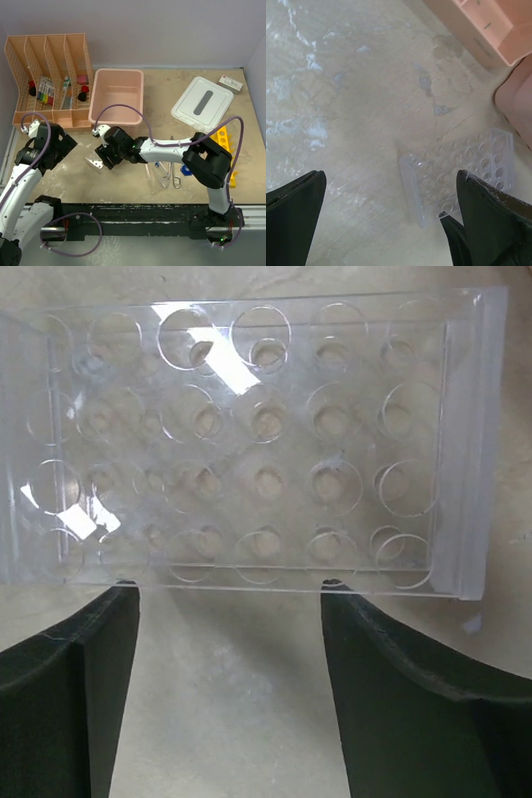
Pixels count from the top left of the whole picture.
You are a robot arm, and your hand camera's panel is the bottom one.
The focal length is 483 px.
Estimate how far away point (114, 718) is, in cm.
11.9
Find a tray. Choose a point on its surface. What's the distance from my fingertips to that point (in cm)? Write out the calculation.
Where the fingertips would meet: at (228, 588), depth ~ 15.0 cm
Tray: at (232, 443), depth ~ 15.7 cm
Forward = object depth - fingertip depth = 15.7 - 15.0 = 0.7 cm
Right of the fingertips ~ 0.1 cm
Down from the fingertips ~ -4.7 cm
Straight-line distance = sqrt(forward**2 + right**2 + down**2) = sqrt(0.7**2 + 0.1**2 + (-4.7)**2) = 4.8 cm
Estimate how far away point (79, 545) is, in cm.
17.1
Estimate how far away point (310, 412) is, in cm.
15.2
